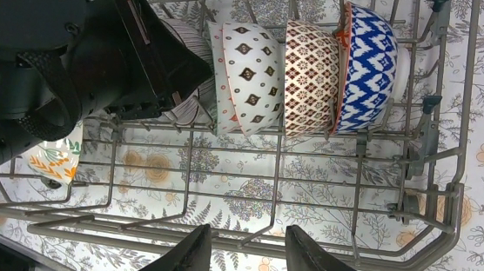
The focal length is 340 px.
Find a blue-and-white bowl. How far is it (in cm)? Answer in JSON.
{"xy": [366, 36], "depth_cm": 25.9}
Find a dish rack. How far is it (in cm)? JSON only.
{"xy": [415, 164], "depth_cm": 34.2}
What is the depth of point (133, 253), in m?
0.47
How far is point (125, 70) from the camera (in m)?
0.25
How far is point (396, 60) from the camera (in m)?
0.28
